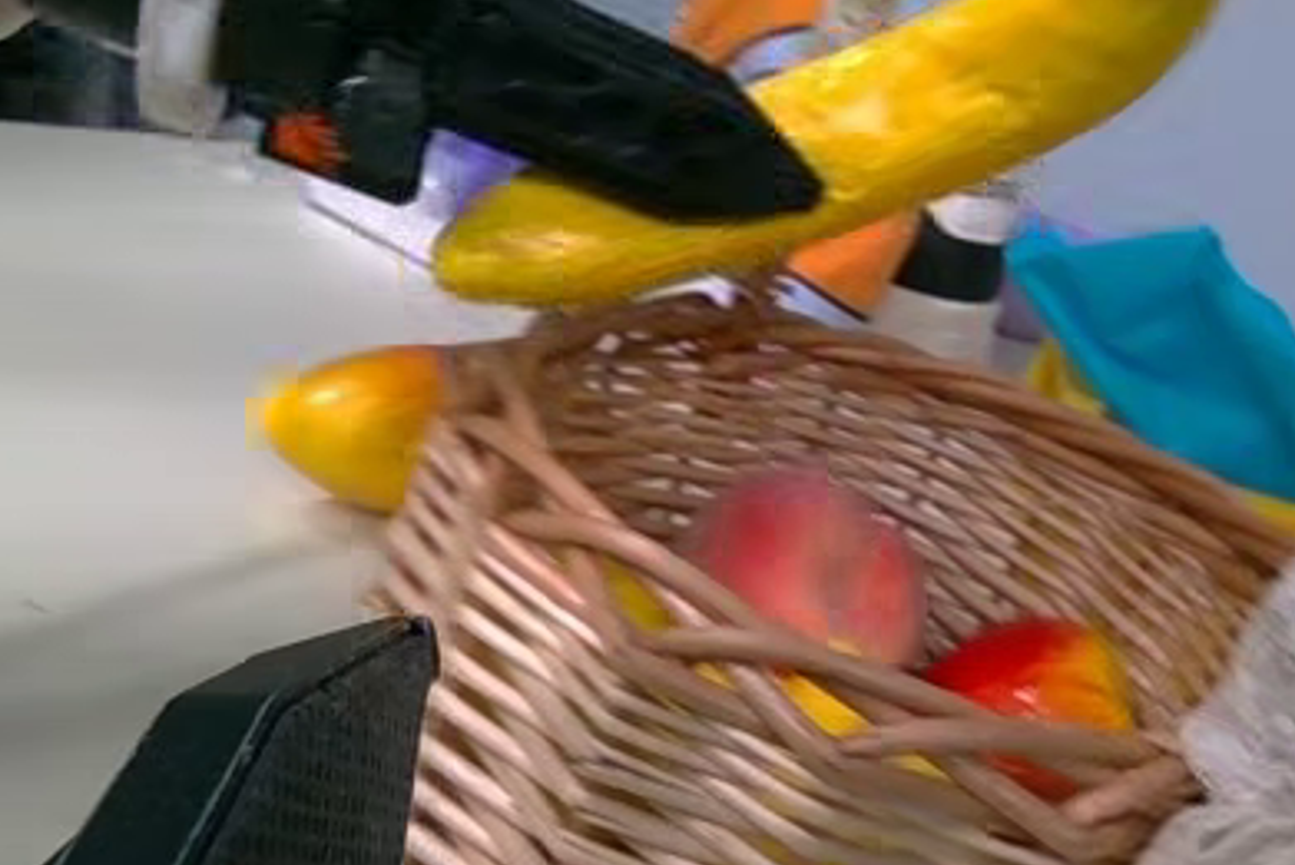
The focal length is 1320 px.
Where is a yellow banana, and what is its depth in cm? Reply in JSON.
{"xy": [1008, 71], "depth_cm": 23.4}
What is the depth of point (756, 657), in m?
0.19
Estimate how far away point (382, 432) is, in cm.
37.3
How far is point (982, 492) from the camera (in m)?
0.35
